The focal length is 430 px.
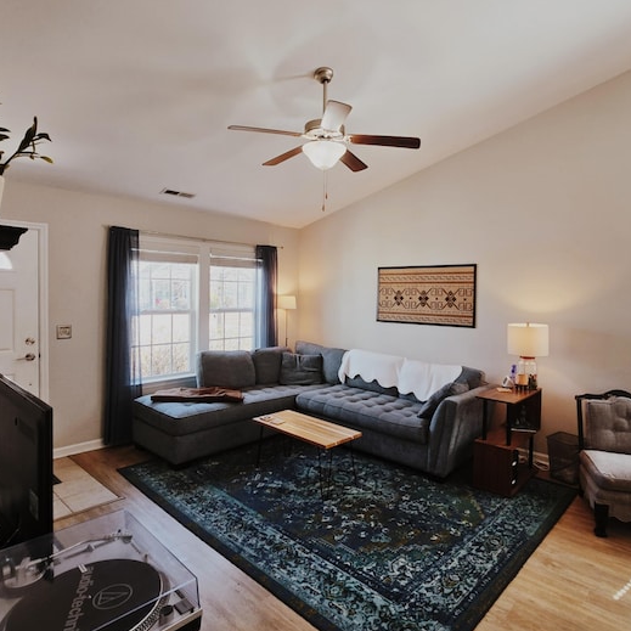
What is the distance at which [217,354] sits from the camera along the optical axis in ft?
16.0

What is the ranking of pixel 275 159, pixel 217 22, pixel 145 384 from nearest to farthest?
pixel 217 22, pixel 275 159, pixel 145 384

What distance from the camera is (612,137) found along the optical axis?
11.1ft

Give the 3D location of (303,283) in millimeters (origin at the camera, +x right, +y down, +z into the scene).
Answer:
(-162, -456, 6166)

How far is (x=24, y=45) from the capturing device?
2338mm

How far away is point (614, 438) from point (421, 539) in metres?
1.70

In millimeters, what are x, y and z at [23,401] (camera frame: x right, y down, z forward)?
(-675, 200, 1049)

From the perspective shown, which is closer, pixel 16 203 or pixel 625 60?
pixel 625 60

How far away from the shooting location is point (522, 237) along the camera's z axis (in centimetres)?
394

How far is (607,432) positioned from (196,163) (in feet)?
13.3

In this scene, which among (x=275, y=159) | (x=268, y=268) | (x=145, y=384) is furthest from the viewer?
(x=268, y=268)

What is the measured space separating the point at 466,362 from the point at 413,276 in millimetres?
1107

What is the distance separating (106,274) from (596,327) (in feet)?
14.9

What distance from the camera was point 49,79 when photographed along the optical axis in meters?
2.61

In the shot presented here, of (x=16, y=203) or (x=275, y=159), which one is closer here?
(x=275, y=159)

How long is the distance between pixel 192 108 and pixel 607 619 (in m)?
3.88

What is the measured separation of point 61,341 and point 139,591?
12.4ft

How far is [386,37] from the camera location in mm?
2625

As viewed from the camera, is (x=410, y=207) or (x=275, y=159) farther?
(x=410, y=207)

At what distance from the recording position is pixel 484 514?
2.96m

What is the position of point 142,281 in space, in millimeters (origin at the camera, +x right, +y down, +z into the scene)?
(-1813, -364, 4667)

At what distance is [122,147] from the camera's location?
11.5ft

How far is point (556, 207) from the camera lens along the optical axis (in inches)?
146
